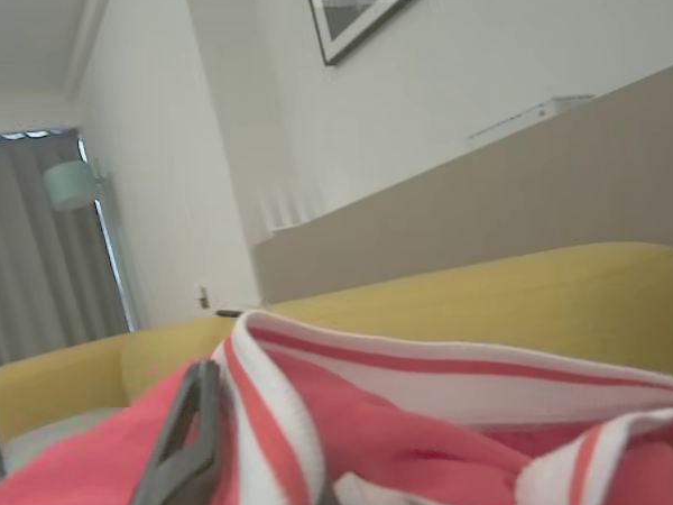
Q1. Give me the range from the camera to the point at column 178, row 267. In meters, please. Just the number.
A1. 2.47

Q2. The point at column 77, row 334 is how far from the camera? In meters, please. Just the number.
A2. 3.23

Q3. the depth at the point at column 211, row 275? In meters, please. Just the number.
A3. 2.19

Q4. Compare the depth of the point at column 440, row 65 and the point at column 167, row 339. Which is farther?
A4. point at column 167, row 339

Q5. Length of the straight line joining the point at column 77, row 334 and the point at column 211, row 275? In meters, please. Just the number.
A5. 1.58

